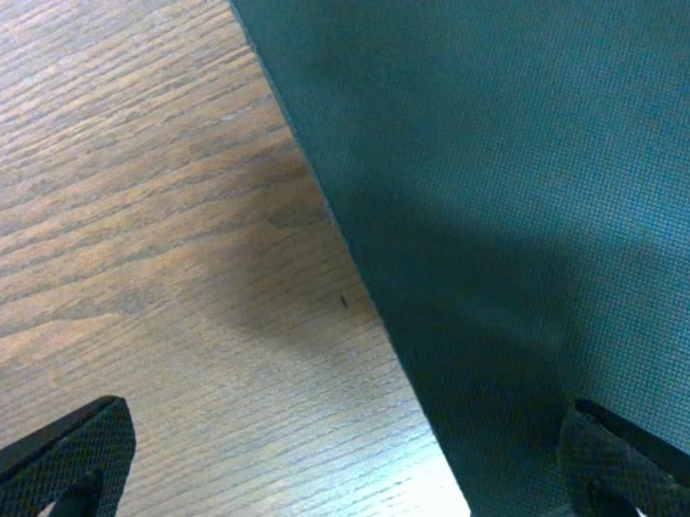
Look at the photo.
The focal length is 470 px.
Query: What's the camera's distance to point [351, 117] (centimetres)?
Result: Close to 11.4 cm.
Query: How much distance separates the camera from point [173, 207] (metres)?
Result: I'd estimate 0.213 m.
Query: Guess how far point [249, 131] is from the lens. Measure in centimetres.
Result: Roughly 21.3 cm.
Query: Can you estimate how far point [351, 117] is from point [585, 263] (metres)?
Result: Approximately 0.063 m.
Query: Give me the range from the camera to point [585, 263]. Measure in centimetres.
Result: Roughly 10.1 cm from the viewpoint.
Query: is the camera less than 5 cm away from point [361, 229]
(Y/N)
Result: N.
